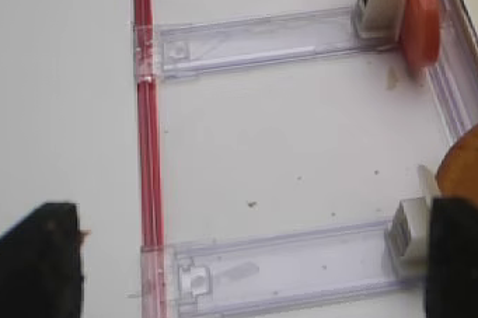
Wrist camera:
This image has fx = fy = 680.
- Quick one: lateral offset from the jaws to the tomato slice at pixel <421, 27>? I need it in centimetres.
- Right 8.8 cm
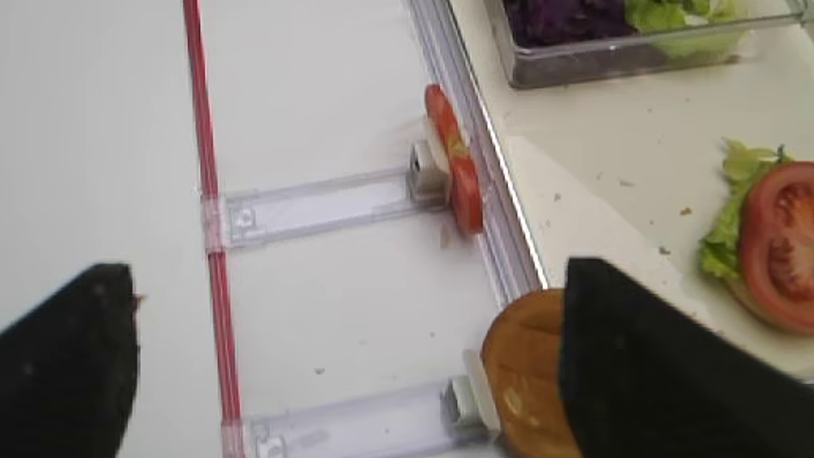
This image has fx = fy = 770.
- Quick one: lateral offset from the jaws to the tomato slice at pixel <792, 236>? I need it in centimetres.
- Right 24.8 cm
